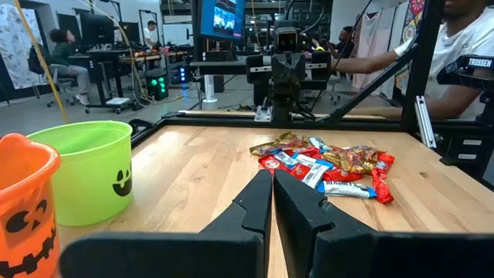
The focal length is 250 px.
Query: How big is the sideways gap from the hand to the candy at (333, 188), and which way? Round it. Reply in plain English.
Result: Measured sideways from the fingers, the position of the candy at (333, 188) is 13 cm to the right.
Query: Approach-axis distance from fingertips to the candy at (333, 188), please. Round it. Reply in plain English.
Result: Moving straight along its axis, the tool tip reaches the level of the candy at (333, 188) after 27 cm.
Query: Compute the distance along the gripper's forward axis from the finger tips to the green bucket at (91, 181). Round it. Reply in plain English.
Result: Only counting the approach direction, the green bucket is forward of the fingertip plane by 19 cm.
Query: sideways offset the green bucket vs gripper
Round it. Reply in plain English.
Result: Lining my fingers up with the green bucket takes a sideways move of 22 cm to the left.
